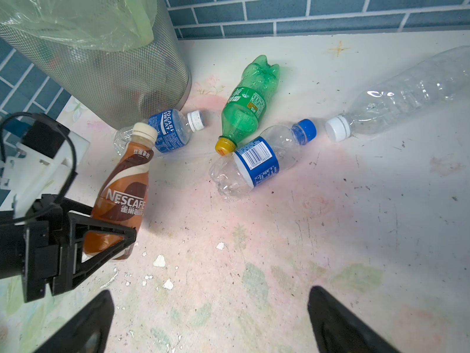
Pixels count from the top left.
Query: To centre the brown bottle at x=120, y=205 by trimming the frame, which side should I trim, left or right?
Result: right
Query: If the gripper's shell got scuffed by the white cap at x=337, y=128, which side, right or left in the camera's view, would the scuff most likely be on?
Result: right
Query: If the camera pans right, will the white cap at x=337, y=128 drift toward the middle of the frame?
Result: yes
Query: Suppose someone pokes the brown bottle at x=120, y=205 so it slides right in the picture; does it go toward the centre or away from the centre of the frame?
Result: toward the centre
